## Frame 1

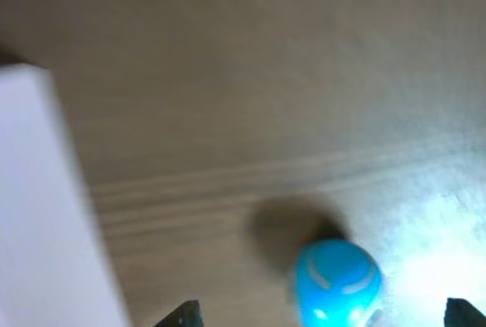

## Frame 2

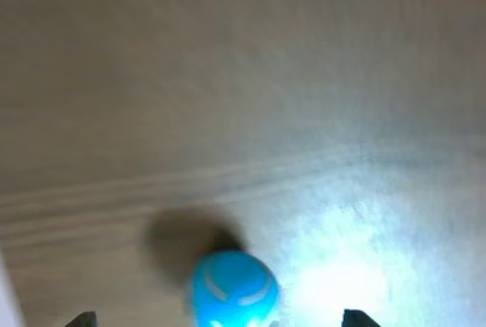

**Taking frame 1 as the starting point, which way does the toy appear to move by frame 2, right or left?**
left

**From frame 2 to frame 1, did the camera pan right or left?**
left

